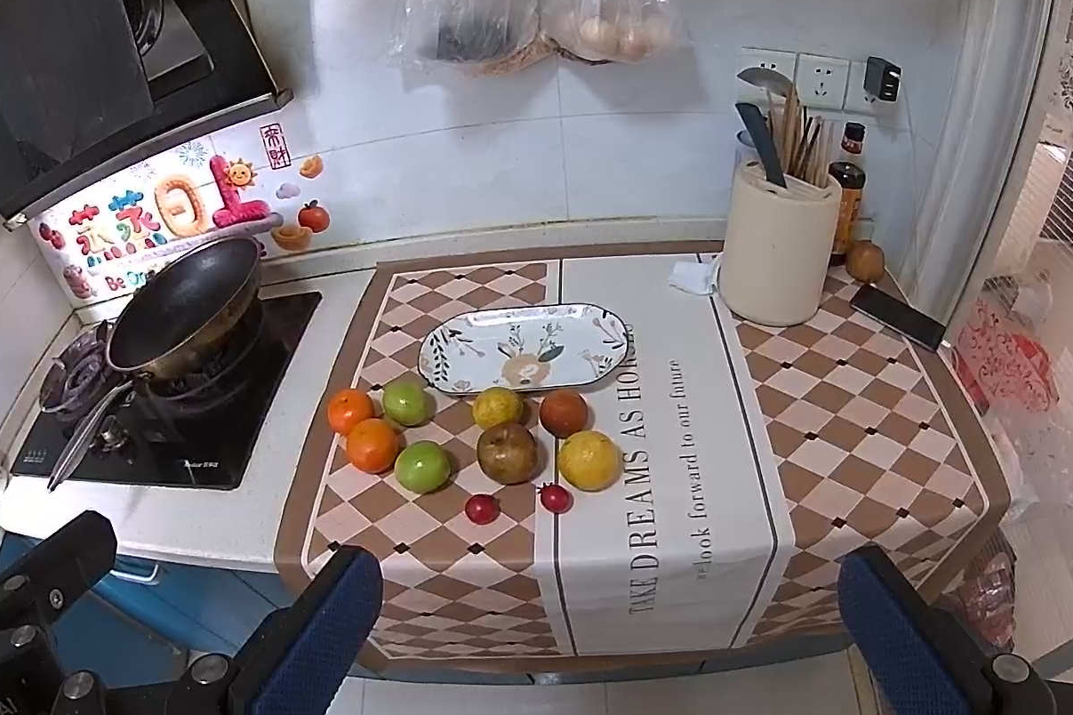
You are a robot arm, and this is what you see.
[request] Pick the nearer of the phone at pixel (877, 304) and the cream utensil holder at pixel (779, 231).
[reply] cream utensil holder
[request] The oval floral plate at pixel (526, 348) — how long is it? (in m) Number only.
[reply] 0.283
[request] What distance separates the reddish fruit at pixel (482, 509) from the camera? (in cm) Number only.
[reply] 55.7
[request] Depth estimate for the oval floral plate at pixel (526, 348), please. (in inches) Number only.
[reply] 29.0
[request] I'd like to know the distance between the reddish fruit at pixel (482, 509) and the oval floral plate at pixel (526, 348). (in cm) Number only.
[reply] 25.7
